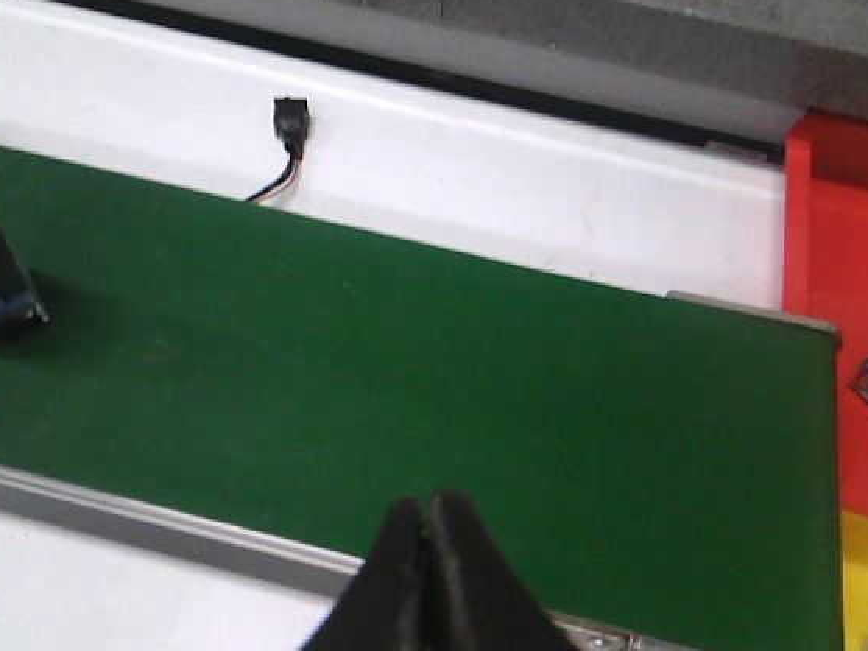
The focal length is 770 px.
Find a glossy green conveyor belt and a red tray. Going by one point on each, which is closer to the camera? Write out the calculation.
Glossy green conveyor belt: pixel (279, 373), depth ≈ 32.2 cm
Red tray: pixel (857, 176), depth ≈ 47.2 cm
Comparison: 32.2 < 47.2
Closer to the camera: glossy green conveyor belt
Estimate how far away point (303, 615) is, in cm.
34.0
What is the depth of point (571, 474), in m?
0.305
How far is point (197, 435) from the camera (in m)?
0.306
